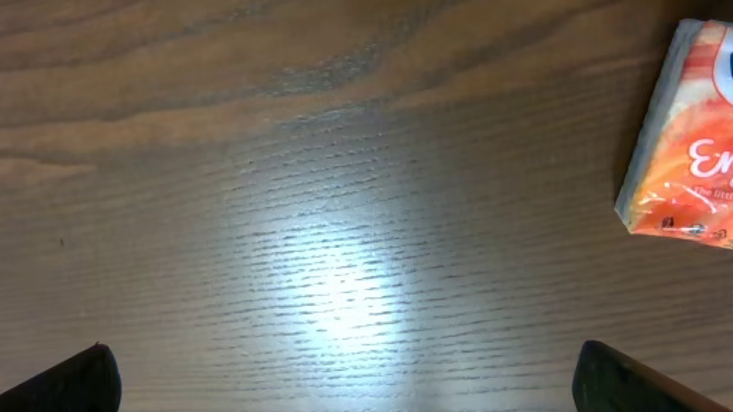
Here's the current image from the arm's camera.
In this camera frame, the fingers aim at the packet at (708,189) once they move up.
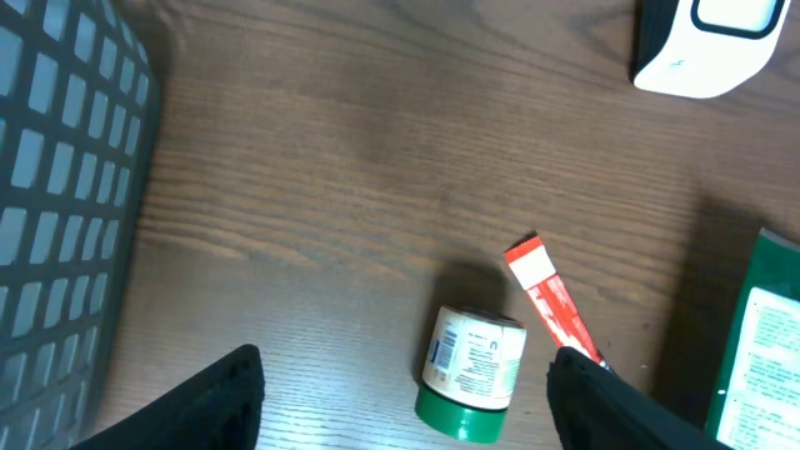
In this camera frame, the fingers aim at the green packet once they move down.
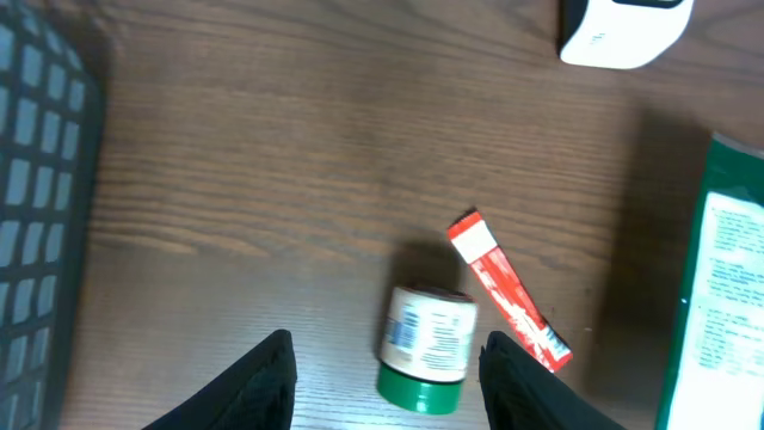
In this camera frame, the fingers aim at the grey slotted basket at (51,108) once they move up.
